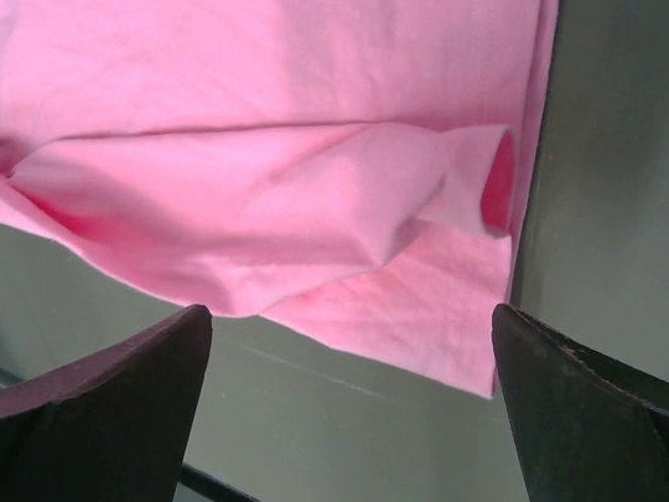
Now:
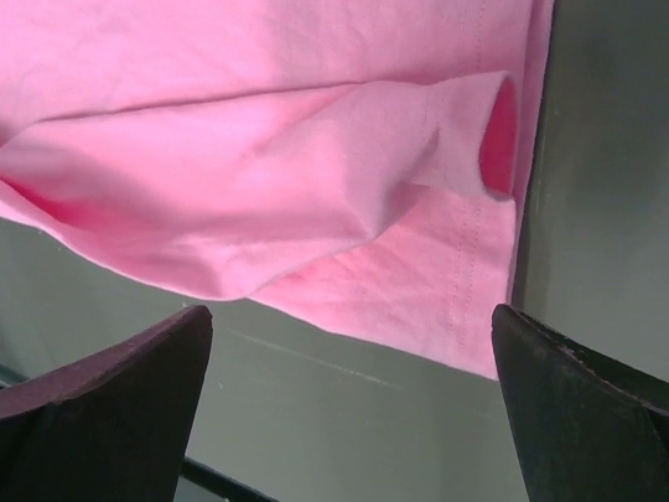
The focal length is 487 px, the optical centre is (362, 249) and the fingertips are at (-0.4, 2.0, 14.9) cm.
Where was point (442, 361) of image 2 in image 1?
[440, 379]
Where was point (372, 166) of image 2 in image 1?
[381, 201]
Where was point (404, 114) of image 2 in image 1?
[413, 157]
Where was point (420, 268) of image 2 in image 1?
[422, 294]
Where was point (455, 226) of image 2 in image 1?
[456, 256]
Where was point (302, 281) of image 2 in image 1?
[310, 301]
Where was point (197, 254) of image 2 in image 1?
[210, 273]
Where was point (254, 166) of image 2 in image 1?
[268, 193]
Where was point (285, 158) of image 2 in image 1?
[299, 187]
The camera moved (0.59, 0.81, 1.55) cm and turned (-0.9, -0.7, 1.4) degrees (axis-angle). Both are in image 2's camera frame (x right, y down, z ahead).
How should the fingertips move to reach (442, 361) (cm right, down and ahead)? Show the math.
Same point in image 1: (440, 379)
Lens distortion: small
Without the rotation = (440, 379) rotated by (0.9, 0.7, -1.4) degrees = (449, 369)
Disparity in y = 369 - 361 = 8 px, too small to triangulate
Depth ≈ 21.5 cm
Right of the camera = (x - centre x) * depth / focal length = (442 - 362) * 21.5 / 487 = 3.5 cm
Down from the camera = (y - centre y) * depth / focal length = (361 - 249) * 21.5 / 487 = 4.9 cm
Offset = (right, down, depth) - fingertips = (3.5, 4.9, 21.5) - (-0.4, 2.0, 14.9) = (3.9, 2.9, 6.6) cm
Would closing now pinch that exact spot? no
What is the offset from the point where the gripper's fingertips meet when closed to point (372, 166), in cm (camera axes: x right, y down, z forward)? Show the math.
Same point in image 1: (381, 201)
Lens distortion: small
Without the rotation = (381, 201) rotated by (0.9, 0.7, -1.4) degrees = (386, 193)
Disparity in y = 193 - 166 = 27 px
Pixels from centre = 193 - 249 = -56 px
Depth = (focal length * move down - pixels from centre * move ahead) / disparity = (487 * 0.81 - (-56) * 1.55) / 27 = (394.47 - (-86.8)) / 27 = 481.27 / 27 = 17.8 cm
Right of the camera = (x - centre x) * depth / focal length = (372 - 362) * 17.8 / 487 = 0.4 cm
Down from the camera = (y - centre y) * depth / focal length = (166 - 249) * 17.8 / 487 = -3.0 cm
Offset = (right, down, depth) - fingertips = (0.4, -3.0, 17.8) - (-0.4, 2.0, 14.9) = (0.8, -5.0, 2.9) cm
Would closing now pinch that exact spot? no
